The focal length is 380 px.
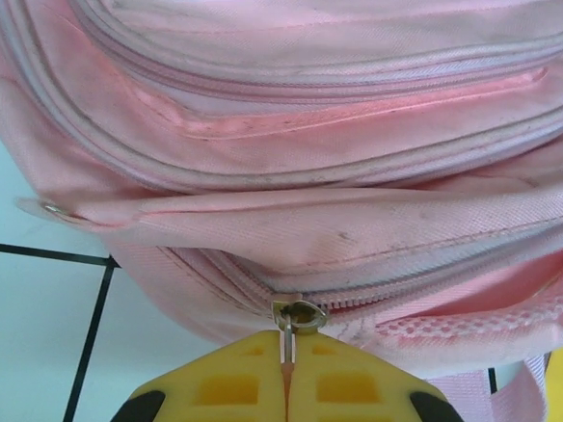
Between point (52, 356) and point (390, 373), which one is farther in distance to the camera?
point (52, 356)

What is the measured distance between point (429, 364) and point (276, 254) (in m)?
0.064

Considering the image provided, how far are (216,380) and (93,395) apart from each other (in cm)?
11.9

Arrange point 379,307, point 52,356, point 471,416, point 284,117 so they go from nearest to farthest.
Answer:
point 379,307 → point 284,117 → point 52,356 → point 471,416

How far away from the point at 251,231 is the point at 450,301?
0.071m

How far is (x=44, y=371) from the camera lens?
0.523ft

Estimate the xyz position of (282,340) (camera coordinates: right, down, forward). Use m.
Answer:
(0.000, 0.029, 0.084)

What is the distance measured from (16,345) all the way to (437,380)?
19.3 centimetres

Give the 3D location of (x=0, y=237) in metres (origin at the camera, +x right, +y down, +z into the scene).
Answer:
(-0.131, 0.012, 0.176)

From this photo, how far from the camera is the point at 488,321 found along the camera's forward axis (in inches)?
4.84

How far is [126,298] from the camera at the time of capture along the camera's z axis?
0.176 m

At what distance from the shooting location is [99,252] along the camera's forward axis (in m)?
0.182

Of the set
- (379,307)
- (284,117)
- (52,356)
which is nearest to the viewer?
(379,307)

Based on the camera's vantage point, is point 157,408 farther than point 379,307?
No

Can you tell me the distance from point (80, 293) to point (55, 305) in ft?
0.037

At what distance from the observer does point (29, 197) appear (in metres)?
0.184

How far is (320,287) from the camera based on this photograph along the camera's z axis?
10.6 cm

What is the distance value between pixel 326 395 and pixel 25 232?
17.0cm

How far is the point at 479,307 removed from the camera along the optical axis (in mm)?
128

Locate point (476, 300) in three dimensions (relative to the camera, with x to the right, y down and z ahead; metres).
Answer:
(0.066, 0.030, 0.128)

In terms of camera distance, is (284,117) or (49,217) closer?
(284,117)

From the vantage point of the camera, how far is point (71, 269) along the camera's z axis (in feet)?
0.578

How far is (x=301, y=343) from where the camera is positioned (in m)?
0.083
